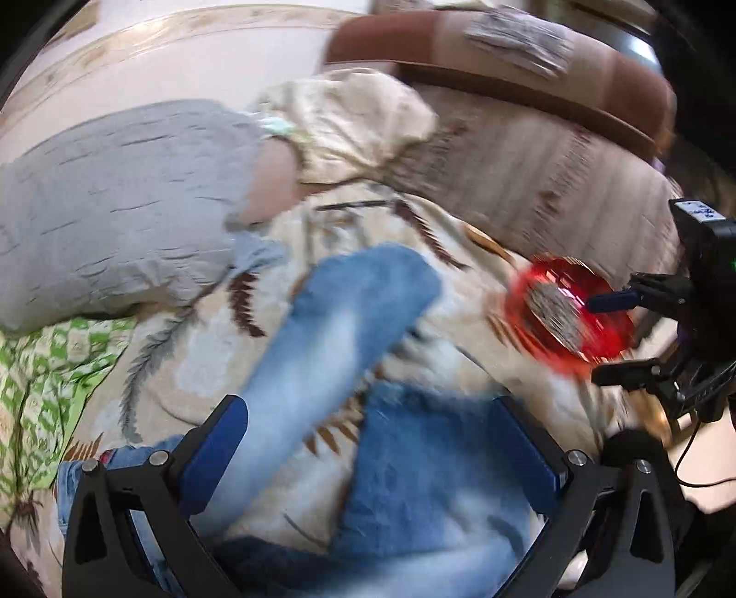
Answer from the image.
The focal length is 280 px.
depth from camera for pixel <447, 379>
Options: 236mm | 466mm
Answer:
236mm
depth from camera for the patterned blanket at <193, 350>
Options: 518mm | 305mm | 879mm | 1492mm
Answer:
305mm
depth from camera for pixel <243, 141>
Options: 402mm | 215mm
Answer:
402mm
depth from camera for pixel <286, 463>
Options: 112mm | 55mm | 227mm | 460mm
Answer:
227mm
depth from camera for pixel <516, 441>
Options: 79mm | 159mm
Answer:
79mm
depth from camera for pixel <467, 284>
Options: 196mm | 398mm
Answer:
398mm
